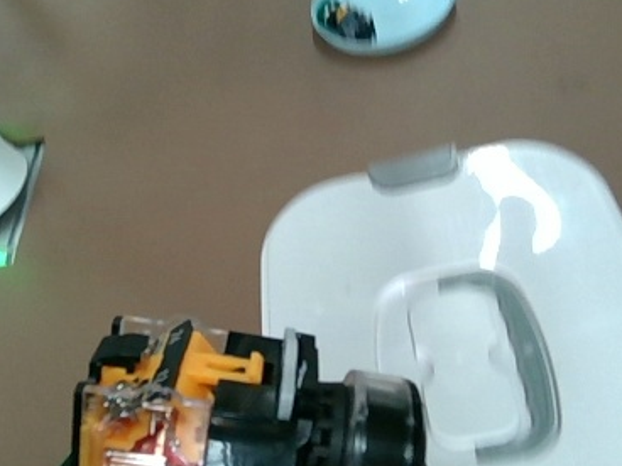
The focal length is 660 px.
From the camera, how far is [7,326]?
68.8 cm

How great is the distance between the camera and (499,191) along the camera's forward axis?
0.451m

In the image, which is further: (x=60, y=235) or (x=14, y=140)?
(x=14, y=140)

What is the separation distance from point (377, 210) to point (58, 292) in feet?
1.329

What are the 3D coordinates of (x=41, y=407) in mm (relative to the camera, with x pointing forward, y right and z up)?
(617, -259, -168)

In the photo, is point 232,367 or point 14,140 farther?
point 14,140

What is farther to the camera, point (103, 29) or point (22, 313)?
point (103, 29)

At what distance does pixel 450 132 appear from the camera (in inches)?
27.73

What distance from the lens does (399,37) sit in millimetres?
795

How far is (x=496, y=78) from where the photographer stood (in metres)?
0.738

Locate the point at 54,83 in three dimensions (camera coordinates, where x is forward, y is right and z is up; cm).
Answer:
(94.2, -37.2, 21.7)

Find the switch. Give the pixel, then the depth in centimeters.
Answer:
[235,443], 11.8 centimeters

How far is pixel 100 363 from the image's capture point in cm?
12.4

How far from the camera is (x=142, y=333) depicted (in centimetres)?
13.1

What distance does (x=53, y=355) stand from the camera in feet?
2.136

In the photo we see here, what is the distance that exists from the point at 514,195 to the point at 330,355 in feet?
0.547

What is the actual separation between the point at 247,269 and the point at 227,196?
0.349 ft

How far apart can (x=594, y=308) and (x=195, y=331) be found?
315mm
